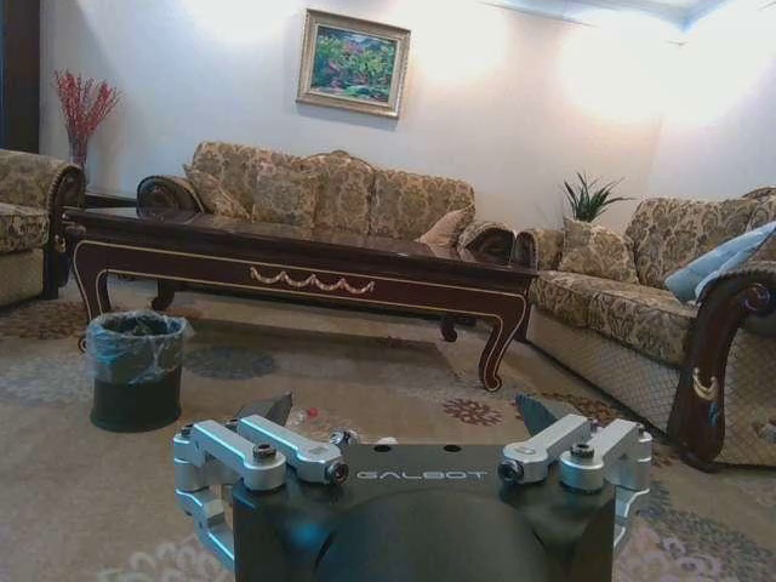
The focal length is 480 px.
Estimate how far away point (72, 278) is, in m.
2.57
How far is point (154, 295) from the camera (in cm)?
265.6
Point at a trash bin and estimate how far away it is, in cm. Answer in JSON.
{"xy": [133, 346], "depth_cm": 118.3}
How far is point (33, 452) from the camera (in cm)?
108.8
